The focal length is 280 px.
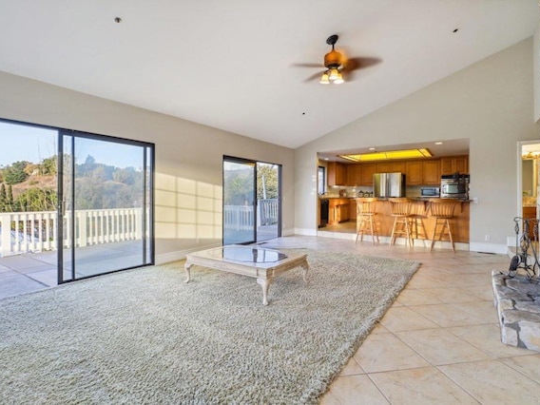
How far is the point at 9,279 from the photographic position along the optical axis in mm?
3736

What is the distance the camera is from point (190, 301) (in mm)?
2997

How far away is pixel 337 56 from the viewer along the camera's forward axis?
12.4ft

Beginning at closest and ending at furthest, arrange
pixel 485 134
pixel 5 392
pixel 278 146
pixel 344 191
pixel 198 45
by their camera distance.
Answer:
pixel 5 392 → pixel 198 45 → pixel 485 134 → pixel 278 146 → pixel 344 191

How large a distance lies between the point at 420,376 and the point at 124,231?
163 inches

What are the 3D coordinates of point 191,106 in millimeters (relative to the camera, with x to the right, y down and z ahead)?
(-1317, -1599, 4664)

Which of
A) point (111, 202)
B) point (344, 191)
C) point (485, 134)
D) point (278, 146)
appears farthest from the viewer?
point (344, 191)

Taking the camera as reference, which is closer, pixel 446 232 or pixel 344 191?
pixel 446 232

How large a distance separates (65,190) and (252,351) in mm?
3197

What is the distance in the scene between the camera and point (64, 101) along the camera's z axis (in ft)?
11.4

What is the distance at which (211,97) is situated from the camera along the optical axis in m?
4.54

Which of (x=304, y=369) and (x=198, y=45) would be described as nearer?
(x=304, y=369)

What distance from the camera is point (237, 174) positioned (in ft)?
20.8

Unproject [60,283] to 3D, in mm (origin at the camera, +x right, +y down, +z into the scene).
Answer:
(-2687, 1041, 3489)

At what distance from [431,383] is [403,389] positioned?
20cm

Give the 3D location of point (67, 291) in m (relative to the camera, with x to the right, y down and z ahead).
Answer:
(-2.41, 1.06, 3.25)

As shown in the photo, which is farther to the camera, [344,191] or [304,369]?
[344,191]

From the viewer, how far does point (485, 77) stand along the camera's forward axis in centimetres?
556

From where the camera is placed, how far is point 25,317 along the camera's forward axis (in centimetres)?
257

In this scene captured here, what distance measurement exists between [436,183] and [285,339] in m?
8.17

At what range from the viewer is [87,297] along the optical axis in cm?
309

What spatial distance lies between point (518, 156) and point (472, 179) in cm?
76

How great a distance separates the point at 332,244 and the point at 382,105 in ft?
11.0
